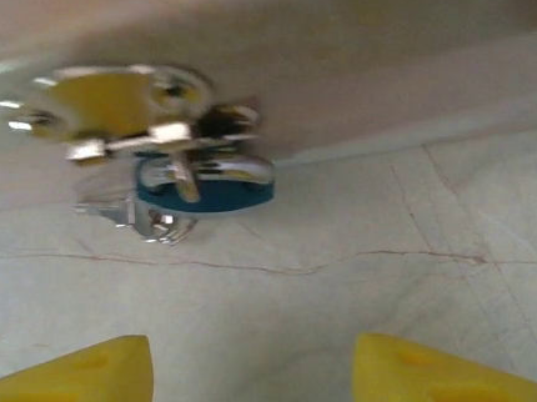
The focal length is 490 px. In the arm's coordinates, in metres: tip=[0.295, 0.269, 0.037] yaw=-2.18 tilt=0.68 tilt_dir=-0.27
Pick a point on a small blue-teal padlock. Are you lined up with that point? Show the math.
Small blue-teal padlock: at (239, 174)
Spot straight below the gripper: (278, 340)
Offset right in the picture ≈ 0.005 m, after correcting for the viewing angle (in raw pixels, the point is left of the landing spot)
Offset up in the picture ≈ 0.031 m
Picture right, in the arm's axes = (cos(yaw), sin(yaw)) = (cos(-2.18), sin(-2.18)) = (-0.572, -0.820)
Picture up, in the arm's axes = (-sin(yaw), cos(yaw)) = (0.820, -0.572)
Move = offset right × picture right + offset up × picture up = 0.005 × (-0.572, -0.820) + 0.031 × (0.820, -0.572) = (0.023, -0.022) m
New position = tip + move = (0.295, 0.269) + (0.023, -0.022) = (0.318, 0.247) m
Length of the move = √(0.023² + (-0.022)²) = 0.032 m
Lined up (within 0.02 m)? 0.032 ≥ 0.02, so no
